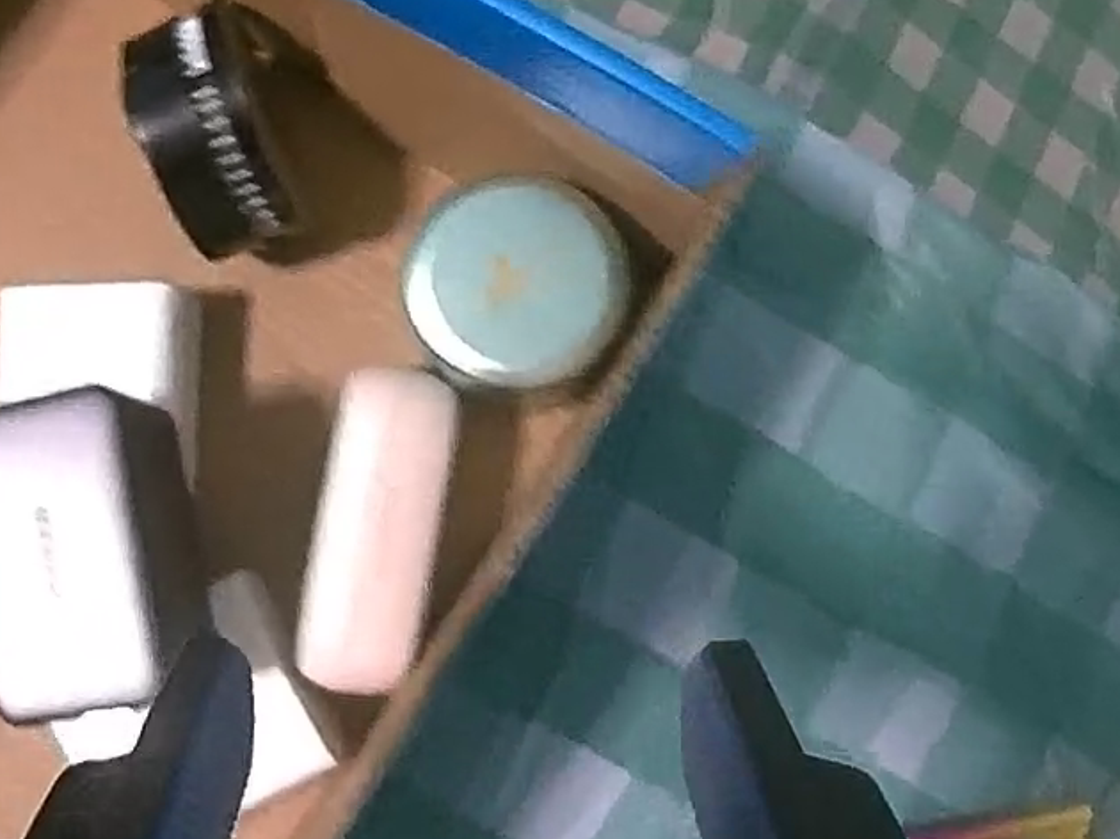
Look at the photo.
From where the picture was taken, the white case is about 0.233 meters away.
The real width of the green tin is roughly 0.045 meters.
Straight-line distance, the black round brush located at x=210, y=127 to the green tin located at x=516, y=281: 0.074 meters.
